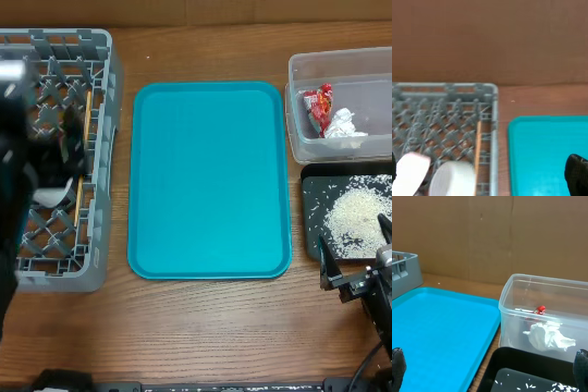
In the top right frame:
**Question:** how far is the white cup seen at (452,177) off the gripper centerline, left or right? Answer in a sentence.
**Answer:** To be in line with the white cup seen at (452,177), the fingertips should slide 6 centimetres to the left.

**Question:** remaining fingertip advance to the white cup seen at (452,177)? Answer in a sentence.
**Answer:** Along where the gripper points, the separation between its tips and the white cup seen at (452,177) is 18 centimetres.

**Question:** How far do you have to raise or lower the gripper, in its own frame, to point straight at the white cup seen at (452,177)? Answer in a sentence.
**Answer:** Viewed through the wrist-mounted camera, the white cup seen at (452,177) is displaced vertically from the gripper's boresight by 23 centimetres down.

